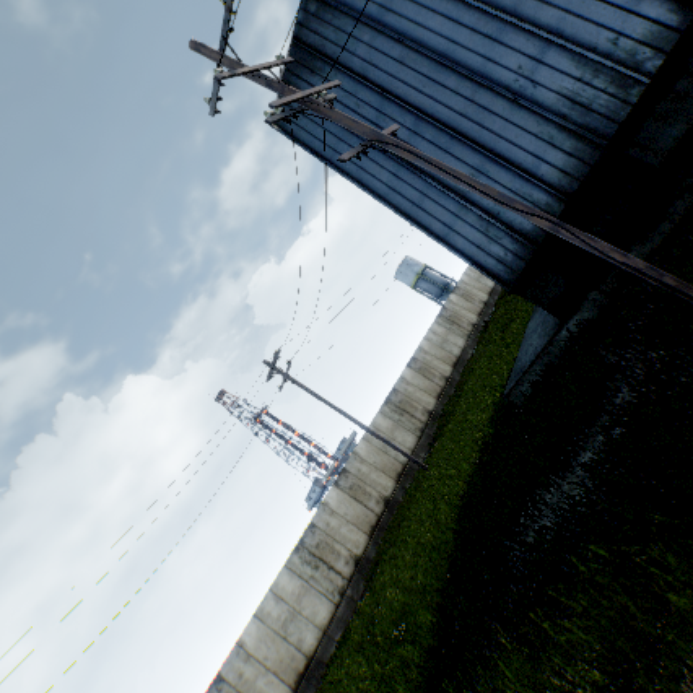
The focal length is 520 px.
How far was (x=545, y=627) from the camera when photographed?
6.71m

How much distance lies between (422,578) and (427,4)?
1501 cm

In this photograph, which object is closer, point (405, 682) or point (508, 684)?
point (508, 684)

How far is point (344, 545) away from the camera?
26.6 meters

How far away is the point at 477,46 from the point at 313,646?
75.6 ft

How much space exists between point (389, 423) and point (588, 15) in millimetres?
25066

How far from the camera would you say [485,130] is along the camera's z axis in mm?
12783

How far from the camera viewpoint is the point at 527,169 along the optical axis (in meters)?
12.6

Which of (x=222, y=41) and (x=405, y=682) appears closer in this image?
(x=222, y=41)

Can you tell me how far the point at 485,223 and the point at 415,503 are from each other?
528 inches

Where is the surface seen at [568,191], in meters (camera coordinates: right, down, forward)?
(5.24, -3.74, 12.27)

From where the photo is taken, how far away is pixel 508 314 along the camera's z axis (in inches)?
1194

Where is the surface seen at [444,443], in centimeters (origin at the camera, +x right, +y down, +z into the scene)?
(443, 423, 2482)

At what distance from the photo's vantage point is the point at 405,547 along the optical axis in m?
20.2

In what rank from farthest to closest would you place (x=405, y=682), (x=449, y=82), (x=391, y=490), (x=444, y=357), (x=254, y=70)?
(x=444, y=357) → (x=391, y=490) → (x=449, y=82) → (x=405, y=682) → (x=254, y=70)

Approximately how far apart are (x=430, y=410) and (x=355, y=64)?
2409cm

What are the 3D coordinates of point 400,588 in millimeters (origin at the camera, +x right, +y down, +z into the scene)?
(1466, 6586, 15603)

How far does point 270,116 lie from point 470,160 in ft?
23.2

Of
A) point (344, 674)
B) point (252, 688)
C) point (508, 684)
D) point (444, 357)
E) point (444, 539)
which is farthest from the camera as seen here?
point (444, 357)

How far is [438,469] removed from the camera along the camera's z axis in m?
22.2

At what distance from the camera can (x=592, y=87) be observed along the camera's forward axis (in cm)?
1100

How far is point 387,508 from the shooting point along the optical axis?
28.7m

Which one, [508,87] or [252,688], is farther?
[252,688]
